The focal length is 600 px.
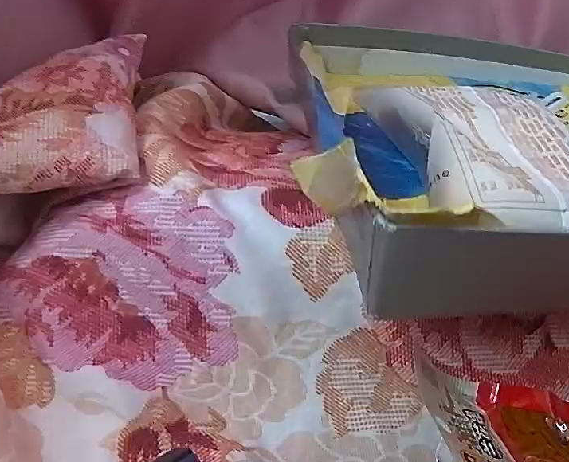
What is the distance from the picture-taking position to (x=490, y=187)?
7.89 inches

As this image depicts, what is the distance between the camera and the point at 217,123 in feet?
1.067

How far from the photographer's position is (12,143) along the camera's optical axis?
0.704 ft

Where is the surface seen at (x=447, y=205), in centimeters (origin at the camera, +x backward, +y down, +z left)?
(-20.0, -0.9, -5.5)

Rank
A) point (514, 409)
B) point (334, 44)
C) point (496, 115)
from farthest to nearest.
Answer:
1. point (334, 44)
2. point (496, 115)
3. point (514, 409)

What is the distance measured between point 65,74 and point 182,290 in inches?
4.56

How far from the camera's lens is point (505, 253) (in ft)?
0.559

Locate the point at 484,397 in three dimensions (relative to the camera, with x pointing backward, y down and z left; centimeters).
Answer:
(-21.1, 6.3, -7.5)

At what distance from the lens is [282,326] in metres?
0.222

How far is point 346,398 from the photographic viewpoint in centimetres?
21.2

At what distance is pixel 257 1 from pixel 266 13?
0.041ft

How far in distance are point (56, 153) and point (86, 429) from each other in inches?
4.06

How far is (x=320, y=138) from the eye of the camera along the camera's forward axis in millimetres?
196

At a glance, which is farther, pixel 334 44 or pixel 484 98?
pixel 334 44

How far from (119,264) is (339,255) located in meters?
0.083

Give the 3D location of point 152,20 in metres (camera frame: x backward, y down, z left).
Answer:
(-0.346, -0.129, 0.084)

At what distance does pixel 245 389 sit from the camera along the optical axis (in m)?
0.212

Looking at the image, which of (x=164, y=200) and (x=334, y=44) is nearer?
(x=164, y=200)

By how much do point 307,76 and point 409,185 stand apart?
80mm

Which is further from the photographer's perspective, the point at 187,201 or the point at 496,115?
the point at 496,115

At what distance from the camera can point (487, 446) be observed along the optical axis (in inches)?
7.25

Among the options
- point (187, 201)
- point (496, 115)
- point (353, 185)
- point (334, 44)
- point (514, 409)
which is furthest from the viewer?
point (334, 44)

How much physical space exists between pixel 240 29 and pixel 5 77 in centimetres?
20.2
